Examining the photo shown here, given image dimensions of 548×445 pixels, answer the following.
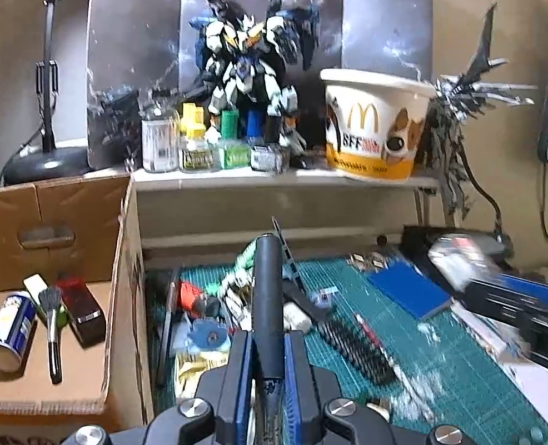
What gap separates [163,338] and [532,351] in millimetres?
319

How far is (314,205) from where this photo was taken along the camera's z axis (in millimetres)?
614

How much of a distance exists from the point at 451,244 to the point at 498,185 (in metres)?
0.761

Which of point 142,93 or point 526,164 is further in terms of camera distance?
point 526,164

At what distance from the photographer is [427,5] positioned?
17.76 inches

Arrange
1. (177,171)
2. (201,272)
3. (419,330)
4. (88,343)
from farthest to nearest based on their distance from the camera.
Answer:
(201,272)
(177,171)
(419,330)
(88,343)

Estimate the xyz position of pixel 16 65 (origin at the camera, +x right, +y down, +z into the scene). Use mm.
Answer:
(-445, -290, 430)

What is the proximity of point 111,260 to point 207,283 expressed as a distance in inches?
5.24

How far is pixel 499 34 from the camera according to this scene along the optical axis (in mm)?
609

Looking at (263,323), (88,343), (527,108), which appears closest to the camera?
(263,323)

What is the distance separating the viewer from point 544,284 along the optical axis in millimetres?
160

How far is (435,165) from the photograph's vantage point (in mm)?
515

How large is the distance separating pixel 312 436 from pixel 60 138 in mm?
596

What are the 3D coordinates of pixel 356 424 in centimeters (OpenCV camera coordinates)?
(2.0, 4.7, 6.9)

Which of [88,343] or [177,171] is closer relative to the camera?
[88,343]

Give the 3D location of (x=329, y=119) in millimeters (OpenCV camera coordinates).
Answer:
(79, -148, 470)

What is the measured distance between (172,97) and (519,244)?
1.056m

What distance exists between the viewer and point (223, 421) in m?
0.072

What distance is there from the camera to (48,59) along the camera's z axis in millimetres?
379

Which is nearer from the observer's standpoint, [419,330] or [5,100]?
[419,330]

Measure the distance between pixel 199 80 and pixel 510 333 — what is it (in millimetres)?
586

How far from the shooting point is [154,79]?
47.3cm

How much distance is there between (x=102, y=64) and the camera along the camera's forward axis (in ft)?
1.298
